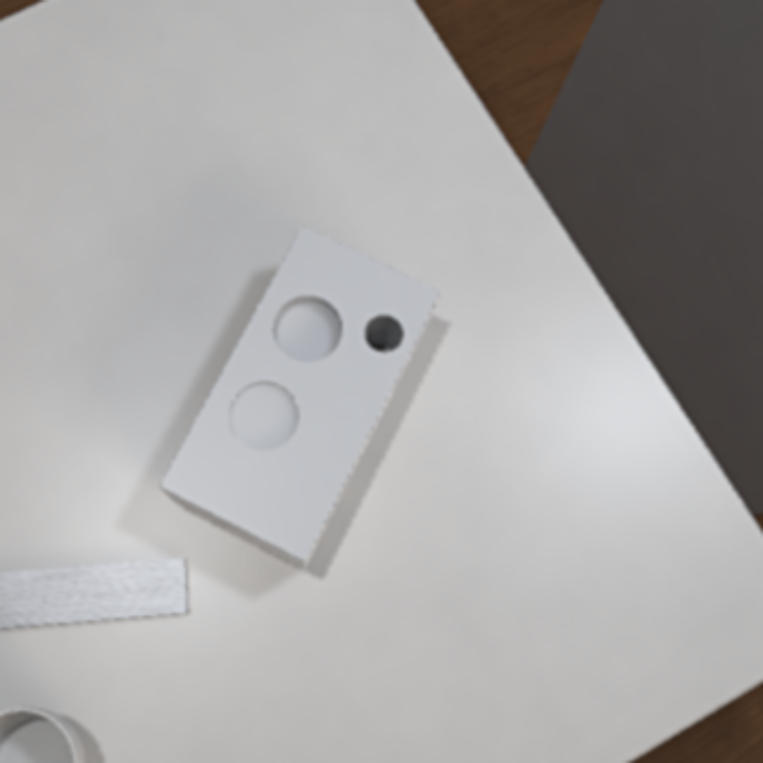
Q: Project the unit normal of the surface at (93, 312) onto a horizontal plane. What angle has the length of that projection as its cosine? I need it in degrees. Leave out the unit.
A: 90
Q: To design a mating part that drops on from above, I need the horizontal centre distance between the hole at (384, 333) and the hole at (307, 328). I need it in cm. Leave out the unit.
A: 4
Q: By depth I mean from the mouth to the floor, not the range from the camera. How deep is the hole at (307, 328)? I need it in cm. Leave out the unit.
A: 1
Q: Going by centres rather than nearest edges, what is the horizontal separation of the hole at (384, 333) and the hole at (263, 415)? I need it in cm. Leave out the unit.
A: 7
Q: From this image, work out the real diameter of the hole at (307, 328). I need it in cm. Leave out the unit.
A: 3
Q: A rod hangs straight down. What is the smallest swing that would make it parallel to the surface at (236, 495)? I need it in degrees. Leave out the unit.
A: 90
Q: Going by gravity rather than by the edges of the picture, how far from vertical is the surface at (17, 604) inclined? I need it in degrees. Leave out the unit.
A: 90
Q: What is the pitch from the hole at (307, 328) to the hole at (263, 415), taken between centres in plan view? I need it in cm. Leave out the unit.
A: 5
